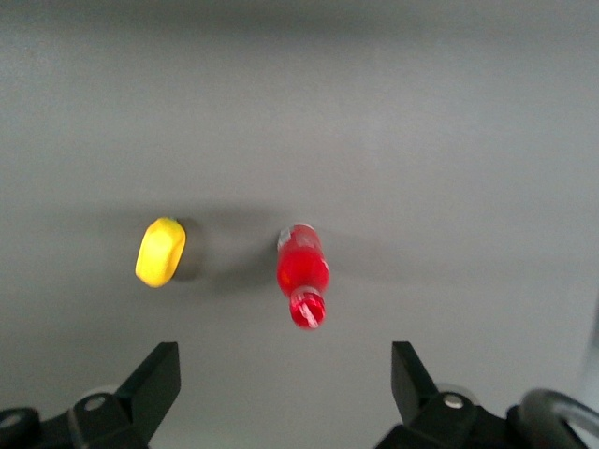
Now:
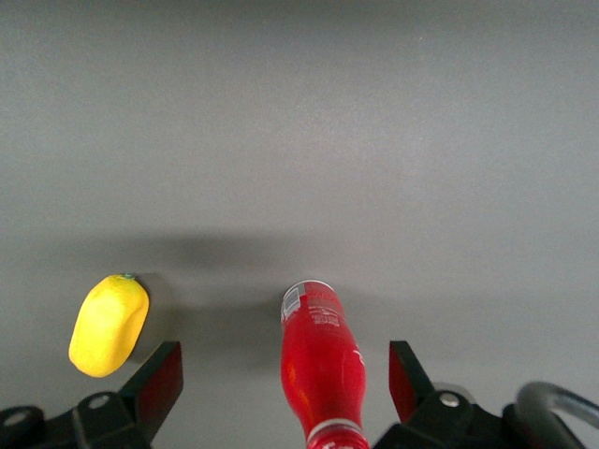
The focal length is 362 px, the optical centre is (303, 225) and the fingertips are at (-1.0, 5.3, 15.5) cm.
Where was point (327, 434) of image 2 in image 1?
[300, 292]
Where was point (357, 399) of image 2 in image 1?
[321, 284]
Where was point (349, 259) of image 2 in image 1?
[326, 210]
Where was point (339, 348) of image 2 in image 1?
[313, 258]
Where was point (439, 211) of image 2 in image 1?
[392, 175]
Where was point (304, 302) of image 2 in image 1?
[293, 236]
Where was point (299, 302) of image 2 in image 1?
[289, 236]
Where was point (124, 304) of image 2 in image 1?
[171, 236]
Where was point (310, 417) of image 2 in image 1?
[291, 287]
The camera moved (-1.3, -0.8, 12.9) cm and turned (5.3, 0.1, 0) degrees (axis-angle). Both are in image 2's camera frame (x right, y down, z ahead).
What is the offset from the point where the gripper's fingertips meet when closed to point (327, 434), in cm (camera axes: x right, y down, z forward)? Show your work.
Same point in image 1: (300, 292)
Lens distortion: small
Corrected for the turn = (300, 292) rotated by (-5.3, -0.1, 0) degrees = (299, 327)
Parallax in y = 327 − 434 = -107 px
Pixels from centre = 327 − 225 = 102 px
Depth = (focal length × move down − pixels from centre × move ahead) / parallax = (362 × (-0.8) − 102 × 12.9) / (-107) = (-289.6 − 1315.8) / (-107) = -1605.4 / (-107) = 15.0 cm
Right of the camera = (x − centre x) × depth / focal length = (327 − 303) × 15.0 / 362 = 1.0 cm
Down from the camera = (y − centre y) × depth / focal length = (434 − 225) × 15.0 / 362 = 8.7 cm
Offset = (right, down, depth) − fingertips = (1.0, 8.7, 15.0) − (-1.0, 5.3, 15.5) = (2.0, 3.4, -0.5) cm
Between the fingers? no
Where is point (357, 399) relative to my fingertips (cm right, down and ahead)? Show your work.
Same point in image 1: (321, 284)
Lens distortion: small
Corrected for the turn = (321, 284) rotated by (-5.3, -0.1, 0) degrees = (321, 319)
Parallax in y = 319 − 399 = -80 px
Pixels from centre = 319 − 225 = 94 px
Depth = (focal length × move down − pixels from centre × move ahead) / parallax = (362 × (-0.8) − 94 × 12.9) / (-80) = (-289.6 − 1212.6) / (-80) = -1502.2 / (-80) = 18.8 cm
Right of the camera ≈ 2.8 cm
Down from the camera ≈ 9.2 cm
Offset = (right, down, depth) − fingertips = (2.8, 9.2, 18.8) − (-1.0, 5.3, 15.5) = (3.8, 3.9, 3.3) cm
Between the fingers? no
